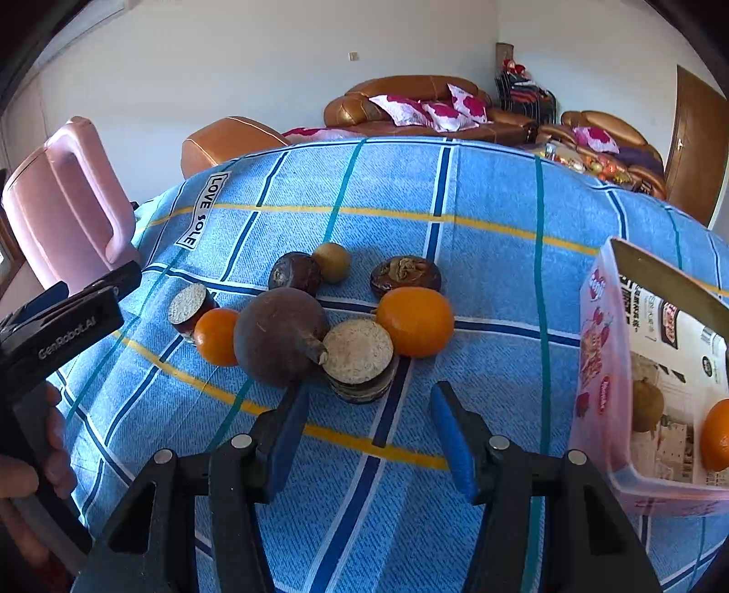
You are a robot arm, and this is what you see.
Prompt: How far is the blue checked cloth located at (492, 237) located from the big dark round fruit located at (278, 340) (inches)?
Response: 6.2 in

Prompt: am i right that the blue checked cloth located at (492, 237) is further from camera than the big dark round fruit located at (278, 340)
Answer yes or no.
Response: yes

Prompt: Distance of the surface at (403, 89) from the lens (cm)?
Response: 187.3 cm

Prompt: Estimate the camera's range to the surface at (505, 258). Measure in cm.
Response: 17.7 cm

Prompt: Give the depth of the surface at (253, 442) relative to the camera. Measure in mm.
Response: 70 mm

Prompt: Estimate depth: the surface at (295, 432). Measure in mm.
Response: 88 mm

